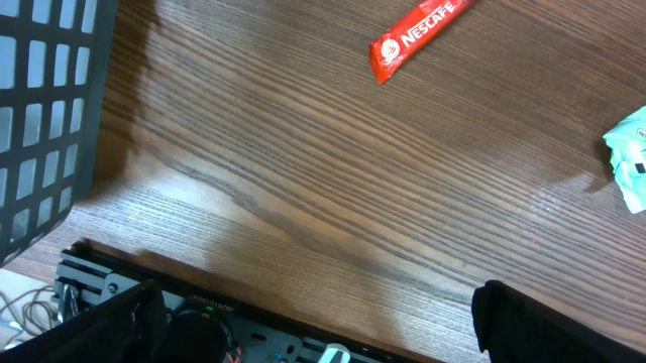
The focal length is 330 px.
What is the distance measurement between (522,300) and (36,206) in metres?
0.287

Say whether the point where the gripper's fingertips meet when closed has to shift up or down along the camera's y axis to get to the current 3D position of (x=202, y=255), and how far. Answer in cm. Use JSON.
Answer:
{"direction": "down", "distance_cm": 4.2}

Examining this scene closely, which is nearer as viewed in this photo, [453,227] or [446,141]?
[446,141]

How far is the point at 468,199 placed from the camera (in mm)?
315

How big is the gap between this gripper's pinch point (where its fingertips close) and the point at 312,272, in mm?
250

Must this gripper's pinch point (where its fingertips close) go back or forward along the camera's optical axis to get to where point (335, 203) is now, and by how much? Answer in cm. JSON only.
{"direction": "forward", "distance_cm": 22.1}

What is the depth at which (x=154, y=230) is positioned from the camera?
32.5 centimetres

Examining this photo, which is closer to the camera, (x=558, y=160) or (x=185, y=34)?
(x=185, y=34)

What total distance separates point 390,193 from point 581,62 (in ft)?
0.655

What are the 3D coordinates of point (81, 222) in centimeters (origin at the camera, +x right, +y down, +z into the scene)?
(-24.3, 4.1, 32.4)

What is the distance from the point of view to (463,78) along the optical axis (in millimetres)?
284

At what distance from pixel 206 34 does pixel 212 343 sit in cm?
26.4

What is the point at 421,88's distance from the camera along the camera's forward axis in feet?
0.942

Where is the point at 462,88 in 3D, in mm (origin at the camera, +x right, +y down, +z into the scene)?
(122, -82, 287)

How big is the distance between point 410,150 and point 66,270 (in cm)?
35.2

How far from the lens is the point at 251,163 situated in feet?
1.005

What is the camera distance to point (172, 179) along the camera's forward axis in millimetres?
311

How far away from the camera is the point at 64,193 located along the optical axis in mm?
255

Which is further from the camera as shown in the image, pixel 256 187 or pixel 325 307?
pixel 325 307

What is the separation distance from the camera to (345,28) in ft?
0.899

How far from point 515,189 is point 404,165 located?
4.36 inches

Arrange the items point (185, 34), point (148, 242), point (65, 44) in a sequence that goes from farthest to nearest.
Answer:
point (148, 242), point (185, 34), point (65, 44)

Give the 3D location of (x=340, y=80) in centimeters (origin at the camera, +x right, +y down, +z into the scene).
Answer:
(1.4, -8.9, 28.6)

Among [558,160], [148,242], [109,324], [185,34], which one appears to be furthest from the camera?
[148,242]

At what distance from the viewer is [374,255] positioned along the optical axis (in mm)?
332

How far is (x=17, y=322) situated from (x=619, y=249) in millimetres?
635

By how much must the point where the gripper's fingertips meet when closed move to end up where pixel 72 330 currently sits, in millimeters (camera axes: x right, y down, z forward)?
(-50, -4, -30)
